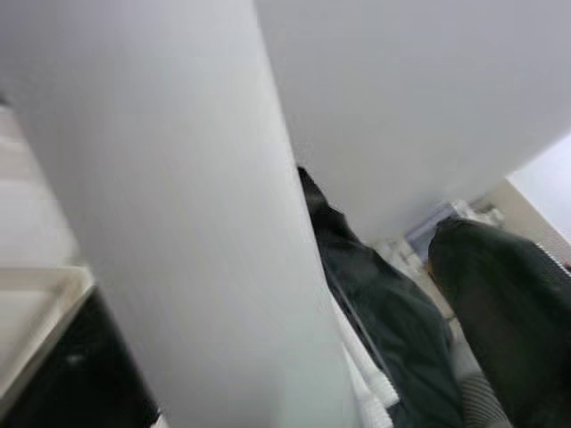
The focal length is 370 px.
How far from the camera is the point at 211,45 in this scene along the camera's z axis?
0.159ft

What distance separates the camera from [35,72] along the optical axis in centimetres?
4.6

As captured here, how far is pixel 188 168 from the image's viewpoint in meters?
0.050

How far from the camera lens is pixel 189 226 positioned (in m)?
0.052

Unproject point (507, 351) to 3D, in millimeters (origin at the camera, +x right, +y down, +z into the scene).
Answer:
(40, 25, 66)

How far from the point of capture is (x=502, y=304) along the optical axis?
0.068m

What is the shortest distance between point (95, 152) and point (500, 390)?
0.264 ft

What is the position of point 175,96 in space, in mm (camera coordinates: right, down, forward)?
(-15, -15, 48)

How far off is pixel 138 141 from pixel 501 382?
0.247 feet

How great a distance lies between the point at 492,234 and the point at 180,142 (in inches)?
2.48

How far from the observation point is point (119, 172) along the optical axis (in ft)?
0.163

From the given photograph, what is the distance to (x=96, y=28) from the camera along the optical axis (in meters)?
0.045

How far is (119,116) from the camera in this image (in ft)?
0.156

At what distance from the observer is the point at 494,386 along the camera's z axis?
0.230 ft

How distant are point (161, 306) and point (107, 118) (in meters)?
0.029

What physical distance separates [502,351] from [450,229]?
2.9 centimetres

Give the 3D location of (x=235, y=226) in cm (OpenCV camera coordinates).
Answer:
(-0.8, 0.2, 5.4)
